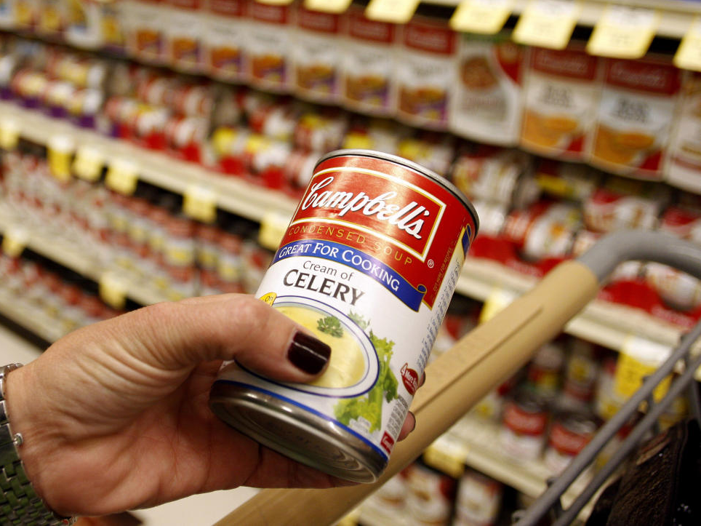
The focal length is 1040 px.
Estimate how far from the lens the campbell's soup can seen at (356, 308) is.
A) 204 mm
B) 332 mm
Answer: B)
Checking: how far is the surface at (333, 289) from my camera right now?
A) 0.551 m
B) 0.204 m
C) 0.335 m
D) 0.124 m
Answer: C)
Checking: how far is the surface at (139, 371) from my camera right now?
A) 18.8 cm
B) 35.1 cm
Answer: B)
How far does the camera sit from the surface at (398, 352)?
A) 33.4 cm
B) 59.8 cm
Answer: A)
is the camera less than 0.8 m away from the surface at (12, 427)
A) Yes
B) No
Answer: A)
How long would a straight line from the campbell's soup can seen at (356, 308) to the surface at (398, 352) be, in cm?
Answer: 2.0 cm
